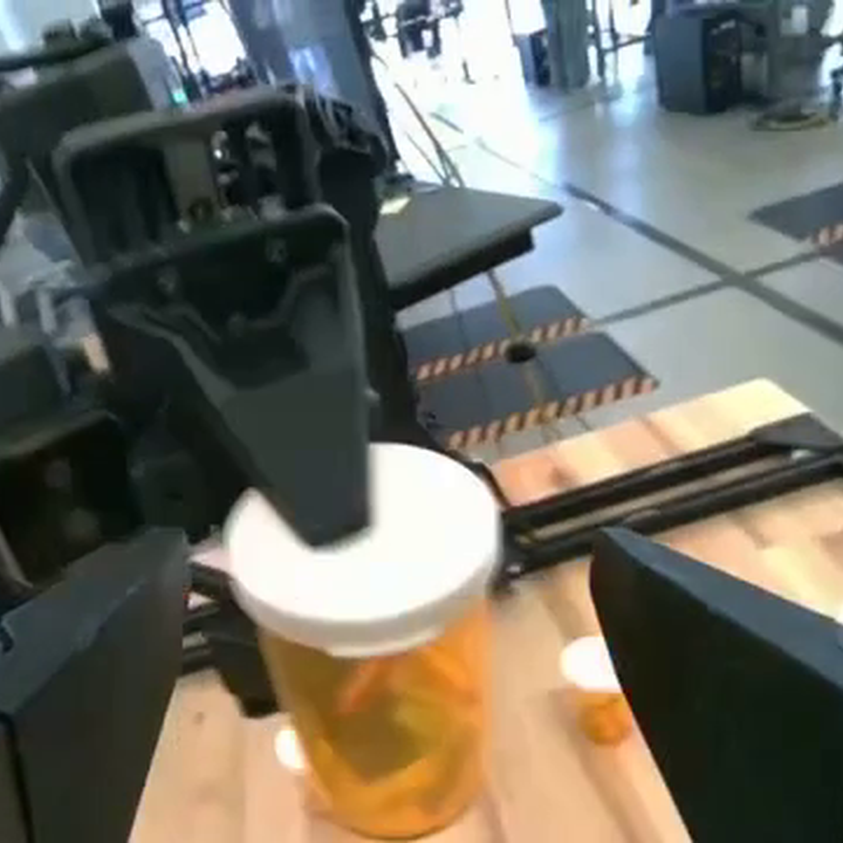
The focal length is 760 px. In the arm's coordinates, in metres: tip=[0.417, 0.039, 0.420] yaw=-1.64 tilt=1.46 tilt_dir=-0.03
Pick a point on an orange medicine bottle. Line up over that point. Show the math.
Orange medicine bottle: at (366, 607)
Going straight down, the gripper lands at: (406, 579)
Gap right in the image ≈ -0.007 m
Gap up in the image ≈ -0.004 m
Image right, in the arm's axes = (cos(yaw), sin(yaw)) = (cos(-1.64), sin(-1.64)) = (-0.069, -0.998)
Image up, in the arm's axes = (-sin(yaw), cos(yaw)) = (0.998, -0.069)
Move = gap right * image right + gap up * image up = -0.007 * (-0.069, -0.998) + (-0.004) * (0.998, -0.069) = (-0.004, 0.007) m
New position = tip + move = (0.417, 0.039) + (-0.004, 0.007) = (0.413, 0.046) m
Length of the move = sqrt((-0.004)^2 + 0.007^2) = 0.008 m
Lined up already (within 0.02 m)? 0.008 < 0.02, so yes
